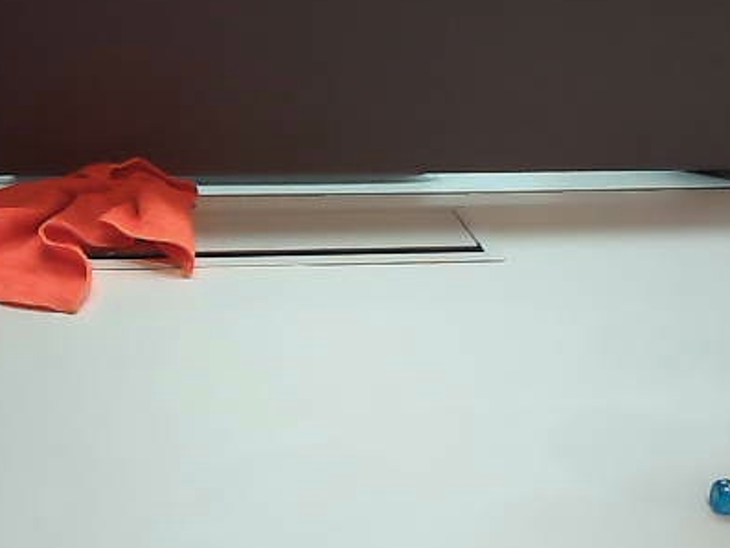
### Depth of the point at x=21, y=45 from the viewer? Answer in a sentence.
The camera is 62.5 centimetres from the point at x=21, y=45.

### So how far is the point at x=61, y=30 from the point at x=144, y=532? Tell me briefly.
Around 42.9 centimetres, point to point.

### Estimate the camera's range to the point at x=100, y=534. Answer in a sentence.
The camera is 33.3 centimetres from the point at x=100, y=534.

### Given the point at x=61, y=30 and the point at x=144, y=532, return the one closer to the camera. Tell me briefly.
The point at x=144, y=532, by the look of it.

### Please give distance of the point at x=50, y=2 from the point at x=195, y=52. Tell me briefly.
Estimated: 10.7 centimetres.

### What depth would a depth sensor at the camera report for the point at x=195, y=52? Tell me briefly.
Roughly 64.8 centimetres from the viewpoint.

### How distant is the point at x=100, y=534 from the point at x=6, y=217? Tell me briefly.
roughly 31.5 centimetres

### distance from camera to the point at x=6, y=217? Tell me briefly.
About 57.5 centimetres.

